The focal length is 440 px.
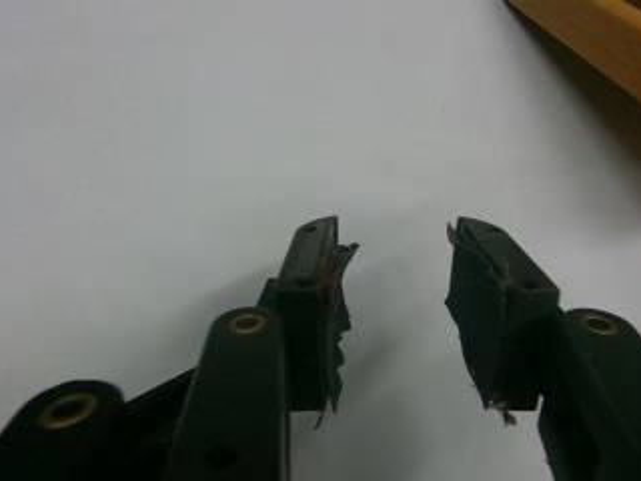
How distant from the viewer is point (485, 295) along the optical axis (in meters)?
0.08

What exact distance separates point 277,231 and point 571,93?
0.15 m

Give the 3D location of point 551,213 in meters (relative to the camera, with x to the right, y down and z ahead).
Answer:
(0.088, -0.010, 0.158)

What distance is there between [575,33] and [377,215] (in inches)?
4.62

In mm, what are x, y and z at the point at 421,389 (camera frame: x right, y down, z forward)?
(30, 44, 125)

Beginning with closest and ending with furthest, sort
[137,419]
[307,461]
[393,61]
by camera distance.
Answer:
[137,419]
[307,461]
[393,61]

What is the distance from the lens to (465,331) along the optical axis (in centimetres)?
8.9

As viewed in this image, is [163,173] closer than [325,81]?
Yes

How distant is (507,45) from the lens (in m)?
0.21

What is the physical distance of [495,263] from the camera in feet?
0.25

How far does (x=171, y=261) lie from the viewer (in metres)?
0.14

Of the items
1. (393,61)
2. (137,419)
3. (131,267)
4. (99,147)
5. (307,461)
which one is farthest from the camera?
(393,61)

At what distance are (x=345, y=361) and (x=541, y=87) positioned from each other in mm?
158

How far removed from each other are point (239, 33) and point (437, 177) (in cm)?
11.4

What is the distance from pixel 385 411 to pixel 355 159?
3.62 inches

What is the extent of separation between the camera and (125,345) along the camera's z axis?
0.422 ft

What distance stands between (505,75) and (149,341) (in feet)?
0.61

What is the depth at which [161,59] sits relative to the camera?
19.0 centimetres

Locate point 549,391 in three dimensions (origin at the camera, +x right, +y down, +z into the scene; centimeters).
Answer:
(3.8, 2.5, 6.8)

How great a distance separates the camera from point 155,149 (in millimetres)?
165

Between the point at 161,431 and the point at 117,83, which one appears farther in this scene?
the point at 117,83

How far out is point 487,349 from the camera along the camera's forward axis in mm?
77

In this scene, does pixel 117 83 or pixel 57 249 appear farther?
pixel 117 83
